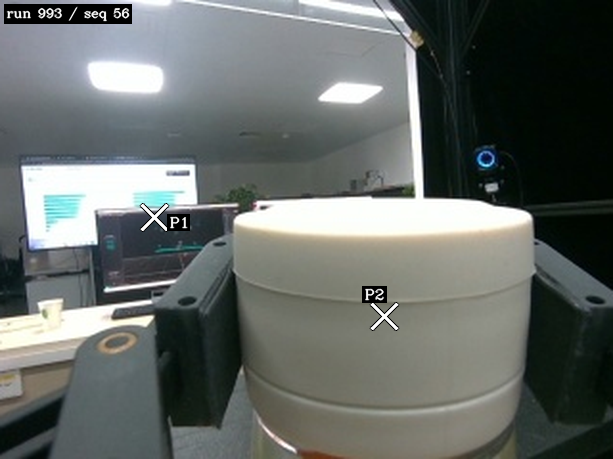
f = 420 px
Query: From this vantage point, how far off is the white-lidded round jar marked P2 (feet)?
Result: 0.2 feet
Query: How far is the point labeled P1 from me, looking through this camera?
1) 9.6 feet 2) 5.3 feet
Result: 2) 5.3 feet
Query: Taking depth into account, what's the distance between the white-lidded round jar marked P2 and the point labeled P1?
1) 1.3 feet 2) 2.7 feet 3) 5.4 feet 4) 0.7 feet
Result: 3) 5.4 feet
